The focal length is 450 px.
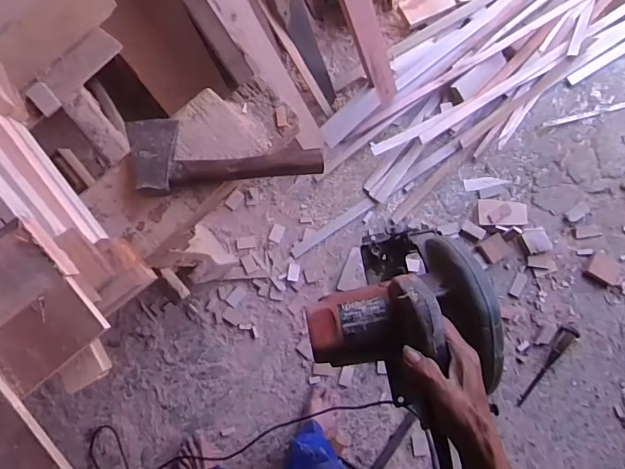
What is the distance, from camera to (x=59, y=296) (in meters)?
0.411

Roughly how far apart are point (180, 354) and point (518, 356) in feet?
3.303

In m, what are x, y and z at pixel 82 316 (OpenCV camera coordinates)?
(-0.210, 0.075, 0.410)

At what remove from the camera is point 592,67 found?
1.415 meters

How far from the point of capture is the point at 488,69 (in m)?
1.387

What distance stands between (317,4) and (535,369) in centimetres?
128.6

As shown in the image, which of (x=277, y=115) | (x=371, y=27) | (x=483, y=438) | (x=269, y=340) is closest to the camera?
(x=483, y=438)

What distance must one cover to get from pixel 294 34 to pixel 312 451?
3.345 feet

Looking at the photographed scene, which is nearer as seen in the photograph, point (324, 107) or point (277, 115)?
point (277, 115)

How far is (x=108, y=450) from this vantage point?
1257 millimetres

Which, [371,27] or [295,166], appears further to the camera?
[371,27]

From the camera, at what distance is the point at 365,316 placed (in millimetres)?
547

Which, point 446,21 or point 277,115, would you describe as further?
point 446,21

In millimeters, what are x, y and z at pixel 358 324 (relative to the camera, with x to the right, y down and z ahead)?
(56, 109, 542)

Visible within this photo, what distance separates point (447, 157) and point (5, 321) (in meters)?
1.240

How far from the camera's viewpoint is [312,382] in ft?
4.317

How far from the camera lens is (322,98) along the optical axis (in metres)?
1.315

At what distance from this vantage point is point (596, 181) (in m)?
1.409

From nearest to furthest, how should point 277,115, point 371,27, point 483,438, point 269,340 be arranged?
point 483,438, point 277,115, point 371,27, point 269,340

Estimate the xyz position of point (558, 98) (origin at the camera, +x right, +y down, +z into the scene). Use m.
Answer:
(0.774, -0.426, 1.408)

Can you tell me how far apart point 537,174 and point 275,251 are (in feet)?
2.779

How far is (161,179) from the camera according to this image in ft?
2.098

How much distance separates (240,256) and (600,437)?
3.899ft
